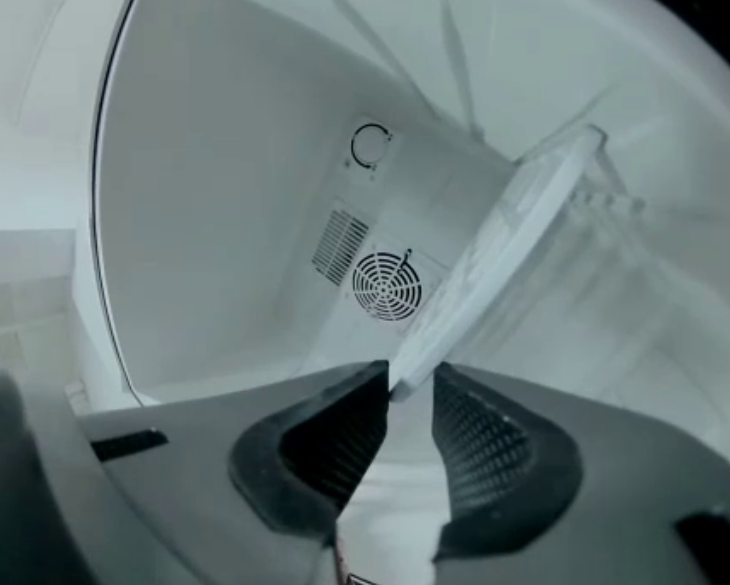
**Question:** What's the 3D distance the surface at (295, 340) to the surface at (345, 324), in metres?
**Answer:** 0.092 metres

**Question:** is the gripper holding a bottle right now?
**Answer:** No, there's no bottle between the fingers.

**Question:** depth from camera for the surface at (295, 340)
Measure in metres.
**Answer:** 0.380 metres

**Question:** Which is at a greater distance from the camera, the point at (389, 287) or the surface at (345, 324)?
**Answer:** the surface at (345, 324)

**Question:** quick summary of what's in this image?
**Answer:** A gripper with two dark textured finger pads points into a white, fridge-like compartment with a round vent grille, a slatted vent and a white panel sticking out.

